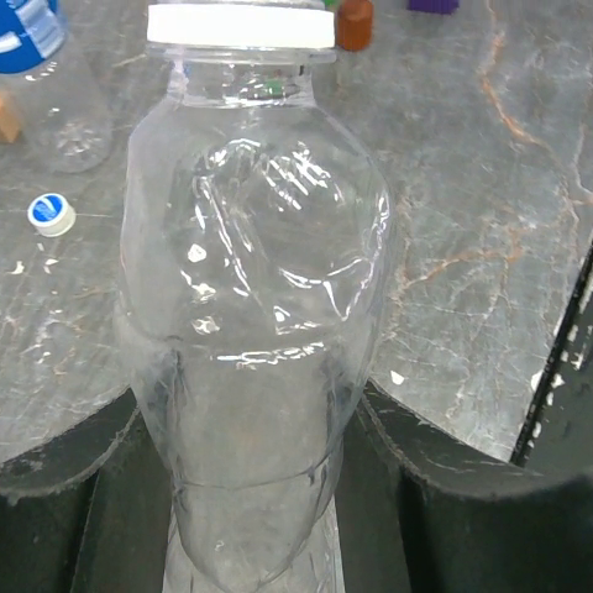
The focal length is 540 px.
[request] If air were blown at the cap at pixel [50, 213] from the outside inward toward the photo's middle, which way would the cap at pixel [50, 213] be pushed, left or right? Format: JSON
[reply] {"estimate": "right"}
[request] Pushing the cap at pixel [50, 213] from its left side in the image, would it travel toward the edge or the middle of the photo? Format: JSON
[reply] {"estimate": "the middle"}
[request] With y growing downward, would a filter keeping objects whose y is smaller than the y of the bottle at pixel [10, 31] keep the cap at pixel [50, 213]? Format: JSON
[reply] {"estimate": "no"}
